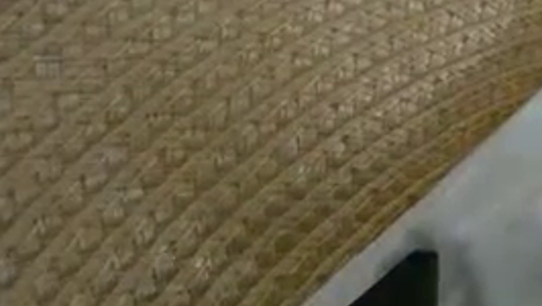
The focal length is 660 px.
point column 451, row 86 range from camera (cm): 11.6
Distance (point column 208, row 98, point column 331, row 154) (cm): 2.1
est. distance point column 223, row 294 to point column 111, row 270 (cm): 1.6
